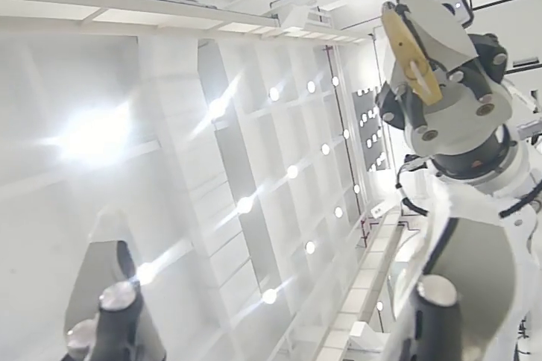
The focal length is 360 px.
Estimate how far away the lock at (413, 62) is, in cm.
21.5
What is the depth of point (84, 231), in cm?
351.9
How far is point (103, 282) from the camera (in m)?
0.10
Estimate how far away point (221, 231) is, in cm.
457.3
